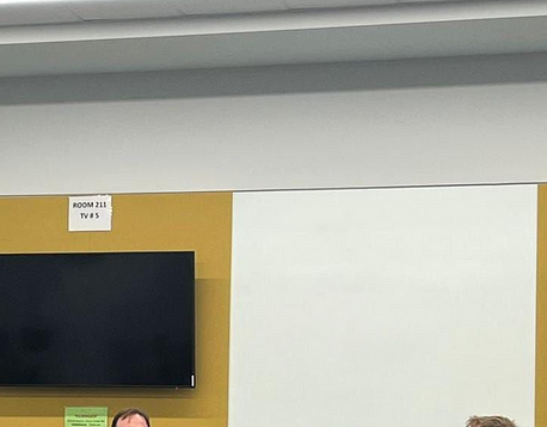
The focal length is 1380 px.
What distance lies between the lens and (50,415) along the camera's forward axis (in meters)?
8.27

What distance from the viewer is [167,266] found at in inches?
320

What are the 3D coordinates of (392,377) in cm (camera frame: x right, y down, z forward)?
(68, 94, 788)

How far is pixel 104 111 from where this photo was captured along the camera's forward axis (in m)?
8.50

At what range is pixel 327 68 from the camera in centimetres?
826

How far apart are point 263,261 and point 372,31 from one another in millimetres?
1512

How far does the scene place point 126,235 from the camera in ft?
27.4

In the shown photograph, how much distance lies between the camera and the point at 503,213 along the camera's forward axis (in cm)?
788

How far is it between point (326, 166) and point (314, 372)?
121 cm

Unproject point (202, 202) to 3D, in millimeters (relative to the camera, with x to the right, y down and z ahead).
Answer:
(-426, -64, 8275)

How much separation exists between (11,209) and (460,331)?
2852 millimetres

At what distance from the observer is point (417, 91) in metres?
8.10

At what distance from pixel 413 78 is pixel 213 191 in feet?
4.43

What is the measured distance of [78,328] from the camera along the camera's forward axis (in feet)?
27.0

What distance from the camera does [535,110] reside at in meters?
7.94

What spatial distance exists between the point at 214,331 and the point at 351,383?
2.87 feet

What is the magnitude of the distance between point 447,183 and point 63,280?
2348 mm

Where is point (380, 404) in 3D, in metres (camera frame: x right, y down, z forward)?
(0.61, 1.10, 7.87)
